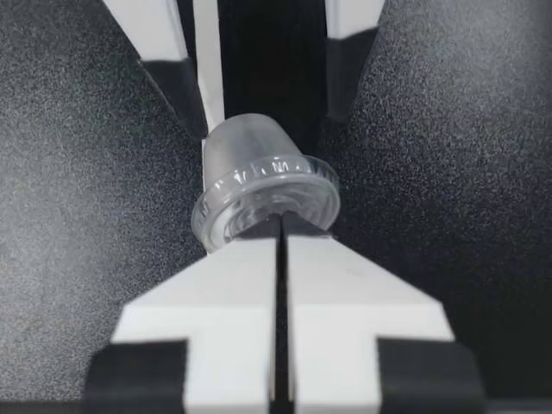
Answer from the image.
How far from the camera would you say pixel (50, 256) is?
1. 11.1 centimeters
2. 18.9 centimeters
2
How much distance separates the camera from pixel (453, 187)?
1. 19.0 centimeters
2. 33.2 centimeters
1
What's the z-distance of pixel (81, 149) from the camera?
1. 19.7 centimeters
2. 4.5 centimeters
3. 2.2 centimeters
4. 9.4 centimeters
1
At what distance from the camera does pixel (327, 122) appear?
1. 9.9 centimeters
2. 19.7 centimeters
2
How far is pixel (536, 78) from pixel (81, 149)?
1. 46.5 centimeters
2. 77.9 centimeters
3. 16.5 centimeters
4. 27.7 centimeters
3
